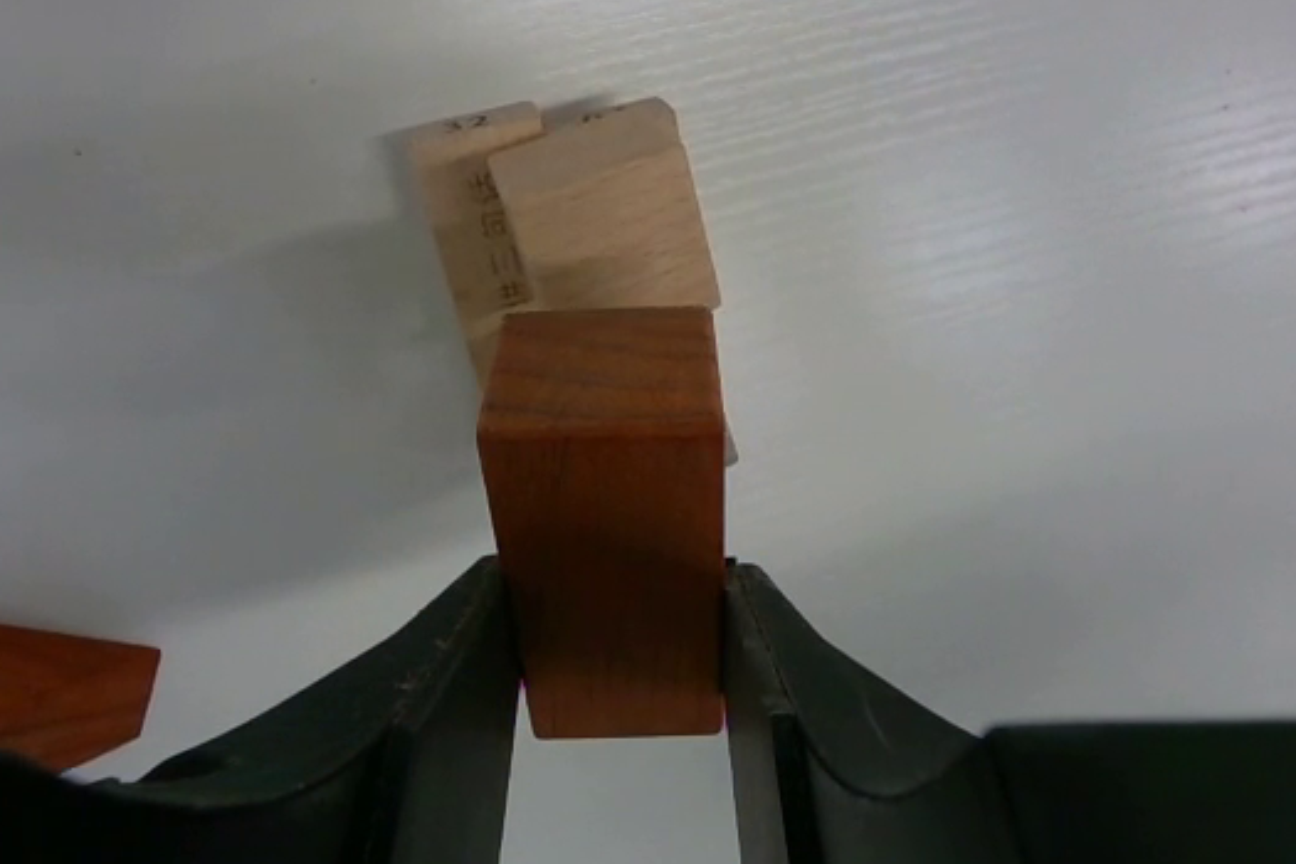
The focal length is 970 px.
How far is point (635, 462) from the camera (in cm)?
11.7
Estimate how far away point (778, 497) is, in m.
0.246
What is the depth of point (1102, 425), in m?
0.261
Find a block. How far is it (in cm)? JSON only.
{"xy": [601, 425], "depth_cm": 11.5}
